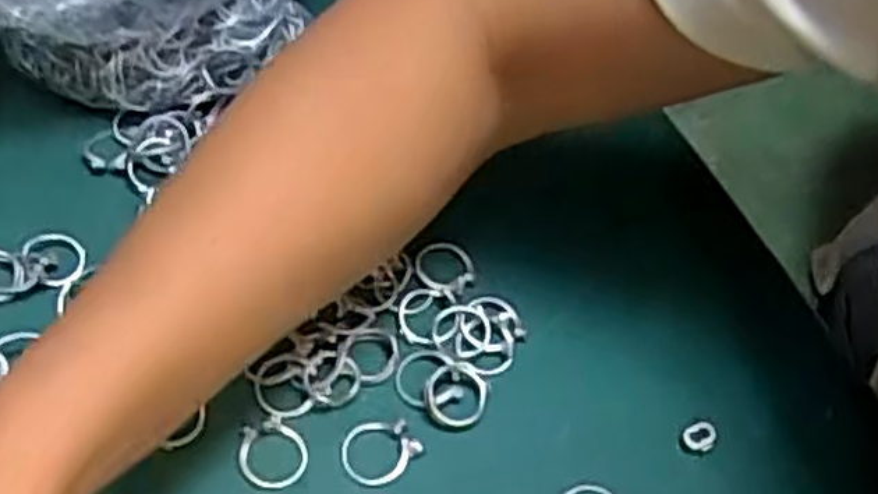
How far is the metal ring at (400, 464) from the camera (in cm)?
32.7
